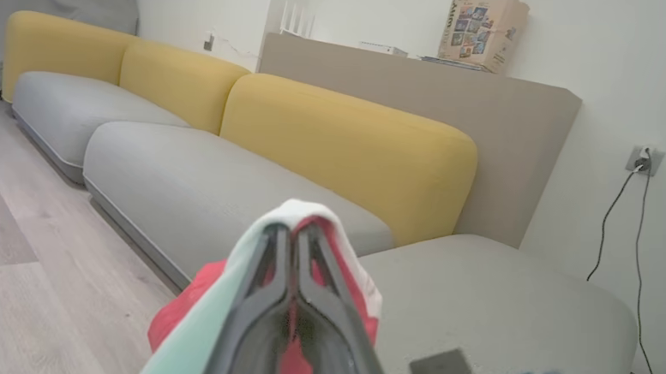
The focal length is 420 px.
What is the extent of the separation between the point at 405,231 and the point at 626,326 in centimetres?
61.4

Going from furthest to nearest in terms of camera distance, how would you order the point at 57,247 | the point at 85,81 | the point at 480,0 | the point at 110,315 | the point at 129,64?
1. the point at 129,64
2. the point at 85,81
3. the point at 480,0
4. the point at 57,247
5. the point at 110,315

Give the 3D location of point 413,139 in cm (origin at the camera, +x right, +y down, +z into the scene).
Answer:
(25.6, -15.6, 137.2)

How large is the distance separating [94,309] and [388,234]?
850 mm

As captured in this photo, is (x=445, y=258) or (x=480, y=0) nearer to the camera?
(x=445, y=258)

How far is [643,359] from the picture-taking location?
1421 millimetres

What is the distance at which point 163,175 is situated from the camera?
48.57 inches

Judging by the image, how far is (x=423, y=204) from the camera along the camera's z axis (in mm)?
1359

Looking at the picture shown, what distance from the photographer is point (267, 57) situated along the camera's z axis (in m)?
2.198

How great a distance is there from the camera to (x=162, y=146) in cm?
136.3

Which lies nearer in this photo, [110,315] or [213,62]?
[110,315]

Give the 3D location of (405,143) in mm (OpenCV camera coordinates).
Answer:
(232, -143, 1379)

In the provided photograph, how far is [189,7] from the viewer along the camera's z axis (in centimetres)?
263.9

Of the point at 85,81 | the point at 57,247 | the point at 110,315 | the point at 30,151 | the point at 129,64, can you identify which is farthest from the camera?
the point at 129,64

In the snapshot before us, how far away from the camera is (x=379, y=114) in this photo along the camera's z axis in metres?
1.488

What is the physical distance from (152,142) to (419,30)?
129.6 cm

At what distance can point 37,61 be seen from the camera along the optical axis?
2.263 meters

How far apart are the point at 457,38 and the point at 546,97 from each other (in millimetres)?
499

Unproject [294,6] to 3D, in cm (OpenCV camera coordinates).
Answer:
(-21.5, -99.8, 228.4)

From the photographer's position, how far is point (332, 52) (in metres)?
1.929

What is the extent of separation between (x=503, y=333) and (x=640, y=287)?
3.166ft

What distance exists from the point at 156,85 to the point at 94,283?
4.811 feet

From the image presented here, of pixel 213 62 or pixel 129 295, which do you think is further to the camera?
pixel 213 62
